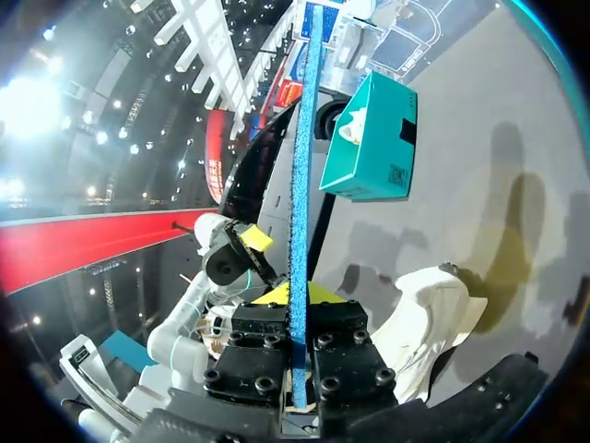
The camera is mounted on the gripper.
> Which is further into the scene, the spot at (315, 191) or the spot at (149, 307)?
Looks like the spot at (149, 307).
> How far does the camera sit from the spot at (162, 310)? Give it in cm.
The depth is 500 centimetres.
> When you look at this photo, can you tell me which of the two, the spot at (185, 99) or the spot at (213, 142), is positioned farther away from the camera that took it?
The spot at (213, 142) is the more distant one.
